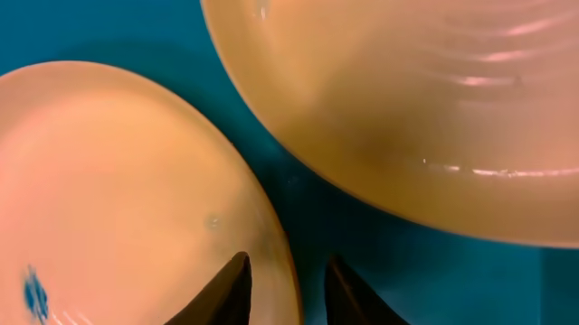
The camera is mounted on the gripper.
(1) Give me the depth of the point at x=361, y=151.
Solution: About 9.9 centimetres.
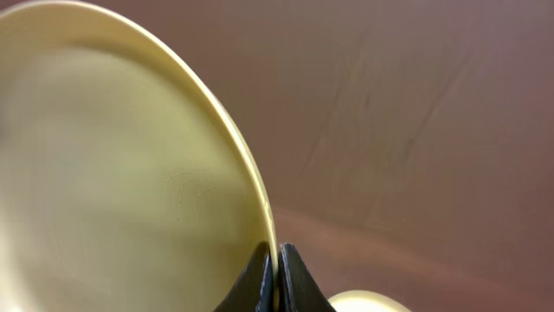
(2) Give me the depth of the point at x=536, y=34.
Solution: About 33.7 centimetres.
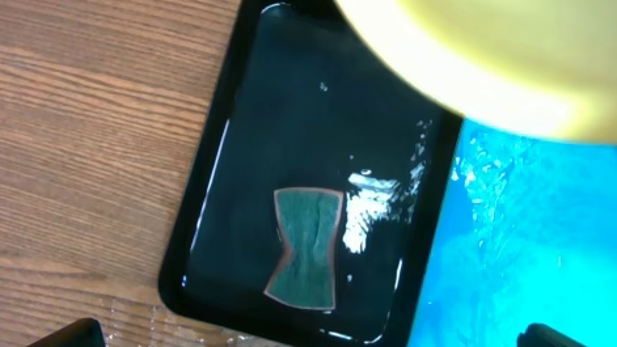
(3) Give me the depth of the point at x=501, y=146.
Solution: About 35.5 centimetres.
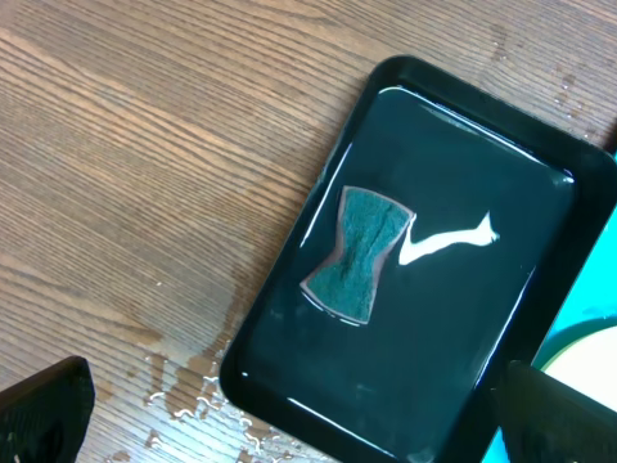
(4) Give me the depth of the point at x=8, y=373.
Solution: About 32.5 centimetres.
